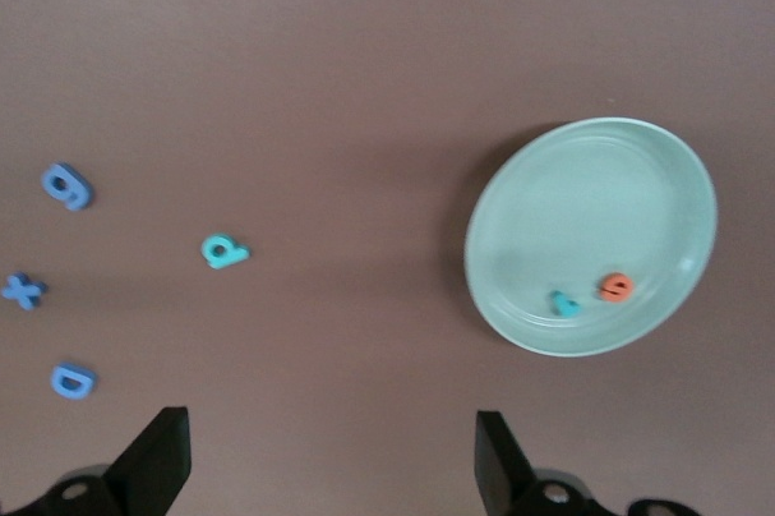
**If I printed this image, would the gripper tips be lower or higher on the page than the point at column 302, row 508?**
higher

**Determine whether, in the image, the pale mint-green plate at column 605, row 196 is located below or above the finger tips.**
above

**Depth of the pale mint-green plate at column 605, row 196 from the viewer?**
39.2 centimeters

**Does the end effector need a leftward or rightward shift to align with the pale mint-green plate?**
right

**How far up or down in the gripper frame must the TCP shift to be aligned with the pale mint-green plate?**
up: 6.9 centimeters

